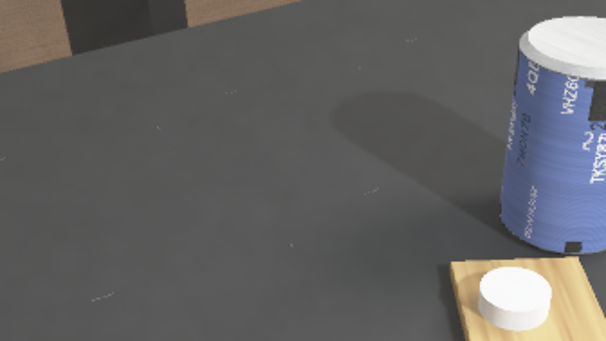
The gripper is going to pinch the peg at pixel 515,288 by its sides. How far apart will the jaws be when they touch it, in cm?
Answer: 3.4 cm
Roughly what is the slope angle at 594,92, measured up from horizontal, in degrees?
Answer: 90 degrees
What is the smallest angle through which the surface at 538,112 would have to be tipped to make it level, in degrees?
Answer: 90 degrees
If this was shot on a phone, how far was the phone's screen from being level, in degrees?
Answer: 59 degrees
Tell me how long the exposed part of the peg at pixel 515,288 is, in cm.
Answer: 1.2 cm
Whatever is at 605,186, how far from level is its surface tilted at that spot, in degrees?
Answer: 90 degrees
